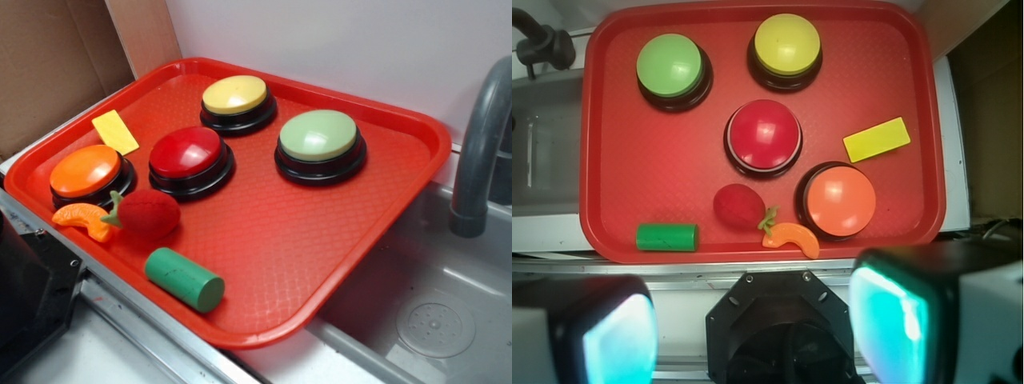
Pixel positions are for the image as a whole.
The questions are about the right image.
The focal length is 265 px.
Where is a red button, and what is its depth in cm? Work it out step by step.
Pixel: (763, 136)
Edges: (725, 137), (801, 137)
Size in the image = 801 - 725 = 76 px
Real size ≈ 7.8 cm
Depth = focal length × real size / size in the image = 265 × 7.8 / 76 = 27.2 cm
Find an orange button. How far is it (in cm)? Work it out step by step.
Pixel: (840, 200)
Edges: (841, 167), (841, 236)
Size in the image = 236 - 167 = 69 px
Real size ≈ 7.0 cm
Depth = focal length × real size / size in the image = 265 × 7.0 / 69 = 26.9 cm
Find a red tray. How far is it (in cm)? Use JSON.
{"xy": [672, 200], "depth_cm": 29.1}
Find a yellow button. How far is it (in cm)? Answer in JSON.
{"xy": [787, 44], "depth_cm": 26.8}
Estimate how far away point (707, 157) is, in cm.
29.5
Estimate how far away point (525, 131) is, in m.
0.30
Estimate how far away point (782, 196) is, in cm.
29.2
